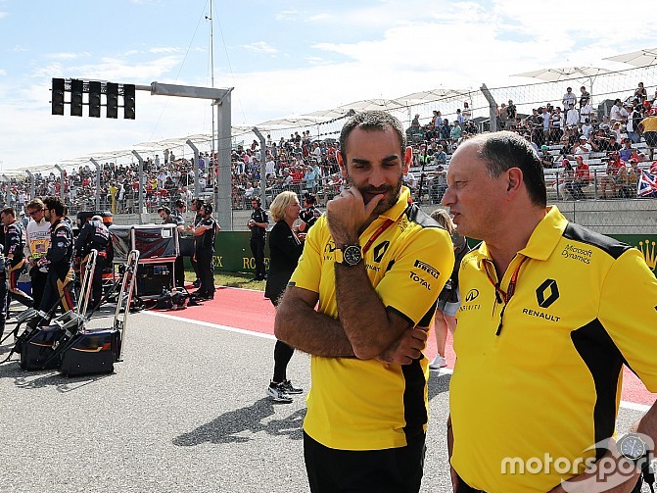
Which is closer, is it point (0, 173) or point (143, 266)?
point (143, 266)

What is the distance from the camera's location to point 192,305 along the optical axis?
13802 millimetres

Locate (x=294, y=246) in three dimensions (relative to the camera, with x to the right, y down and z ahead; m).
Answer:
(-0.33, 0.00, 6.45)

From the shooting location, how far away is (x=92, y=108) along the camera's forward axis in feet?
70.0

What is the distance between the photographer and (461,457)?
81.1 inches

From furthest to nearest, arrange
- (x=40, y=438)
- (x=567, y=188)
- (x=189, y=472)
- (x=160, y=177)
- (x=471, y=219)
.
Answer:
(x=160, y=177)
(x=567, y=188)
(x=40, y=438)
(x=189, y=472)
(x=471, y=219)

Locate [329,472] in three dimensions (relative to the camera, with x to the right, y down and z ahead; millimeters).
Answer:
(3, 745, 2203)

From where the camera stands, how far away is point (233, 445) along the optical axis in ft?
16.8

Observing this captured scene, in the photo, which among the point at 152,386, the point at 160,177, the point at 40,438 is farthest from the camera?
the point at 160,177

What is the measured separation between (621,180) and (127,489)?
415 inches

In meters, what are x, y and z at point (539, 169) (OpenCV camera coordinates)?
(0.66, -0.24, 2.09)

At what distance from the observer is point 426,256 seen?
7.36 ft

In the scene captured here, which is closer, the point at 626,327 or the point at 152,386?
the point at 626,327

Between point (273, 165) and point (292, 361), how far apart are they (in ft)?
40.7

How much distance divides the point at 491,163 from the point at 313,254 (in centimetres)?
75

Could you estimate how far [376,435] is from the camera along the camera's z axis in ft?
7.01

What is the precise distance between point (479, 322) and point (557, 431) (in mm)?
385

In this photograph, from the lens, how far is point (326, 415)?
2.22 meters

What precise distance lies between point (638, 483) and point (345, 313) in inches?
38.3

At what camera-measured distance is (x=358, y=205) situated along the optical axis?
217 cm

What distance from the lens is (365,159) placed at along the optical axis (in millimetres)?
2249

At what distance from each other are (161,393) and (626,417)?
4.30 m

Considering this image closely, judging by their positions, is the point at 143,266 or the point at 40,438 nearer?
the point at 40,438
